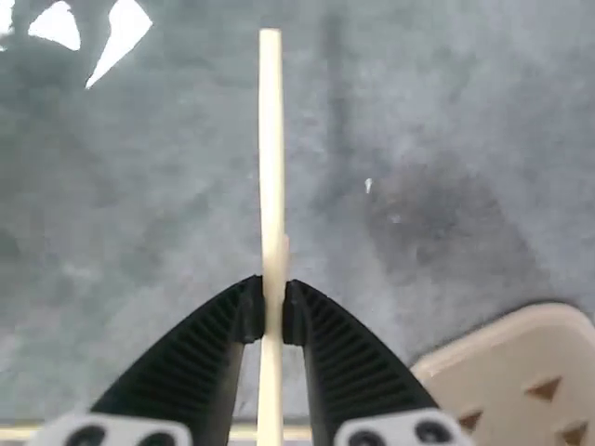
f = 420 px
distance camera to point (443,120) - 12 centimetres
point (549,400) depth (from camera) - 13 centimetres
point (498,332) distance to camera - 15 centimetres
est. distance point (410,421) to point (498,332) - 9 centimetres
